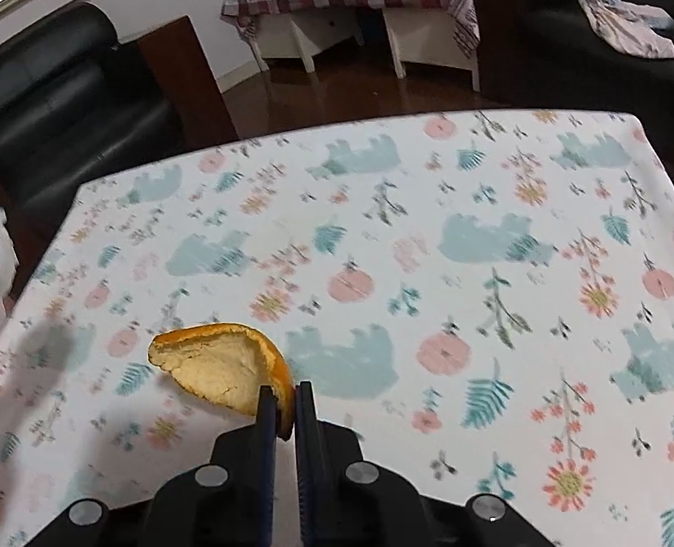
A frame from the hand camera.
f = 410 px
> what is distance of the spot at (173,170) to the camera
Looks like 330mm.
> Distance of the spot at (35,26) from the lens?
The camera is 1065mm from the spot at (35,26).
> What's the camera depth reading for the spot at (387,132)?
295mm, roughly.
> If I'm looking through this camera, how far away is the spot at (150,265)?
I'd say 263mm.
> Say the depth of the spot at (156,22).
1525mm from the camera.
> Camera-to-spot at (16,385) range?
Somewhere near 212mm.
